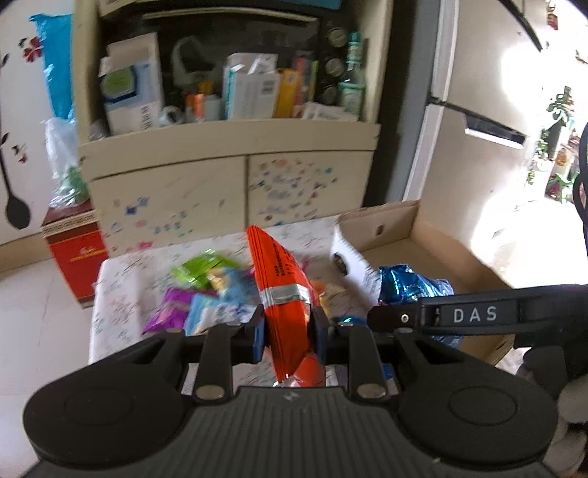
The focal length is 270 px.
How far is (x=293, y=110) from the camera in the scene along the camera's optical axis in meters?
0.442

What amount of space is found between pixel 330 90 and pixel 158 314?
50.6 cm

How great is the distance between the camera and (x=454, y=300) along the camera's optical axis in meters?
0.097

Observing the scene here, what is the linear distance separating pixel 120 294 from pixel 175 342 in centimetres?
34.5

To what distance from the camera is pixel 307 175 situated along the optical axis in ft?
1.626

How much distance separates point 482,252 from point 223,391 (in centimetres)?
113.0

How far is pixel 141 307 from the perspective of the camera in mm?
333

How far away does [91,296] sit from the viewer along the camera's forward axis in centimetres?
61.4

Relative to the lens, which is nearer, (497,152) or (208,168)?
(208,168)

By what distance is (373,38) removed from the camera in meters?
0.405

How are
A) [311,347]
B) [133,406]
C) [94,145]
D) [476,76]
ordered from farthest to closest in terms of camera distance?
1. [476,76]
2. [94,145]
3. [311,347]
4. [133,406]

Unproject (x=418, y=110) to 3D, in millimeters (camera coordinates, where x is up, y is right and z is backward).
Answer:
(282, 266, -473)

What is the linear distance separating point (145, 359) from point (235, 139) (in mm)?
387

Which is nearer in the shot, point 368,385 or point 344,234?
point 368,385

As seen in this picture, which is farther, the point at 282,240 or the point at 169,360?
the point at 282,240

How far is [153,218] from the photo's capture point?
41.5 cm

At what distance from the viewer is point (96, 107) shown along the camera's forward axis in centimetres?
30.5

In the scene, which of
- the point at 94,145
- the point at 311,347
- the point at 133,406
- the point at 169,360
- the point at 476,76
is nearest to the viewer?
the point at 133,406

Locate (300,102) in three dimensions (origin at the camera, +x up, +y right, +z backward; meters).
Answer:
(0.279, 0.019, -0.479)

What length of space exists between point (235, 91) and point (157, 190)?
0.643 ft

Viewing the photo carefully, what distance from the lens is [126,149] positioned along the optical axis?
1.091 ft

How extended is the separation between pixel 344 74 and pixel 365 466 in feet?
1.925

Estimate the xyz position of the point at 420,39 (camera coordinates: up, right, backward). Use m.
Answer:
(0.424, 0.268, -0.394)
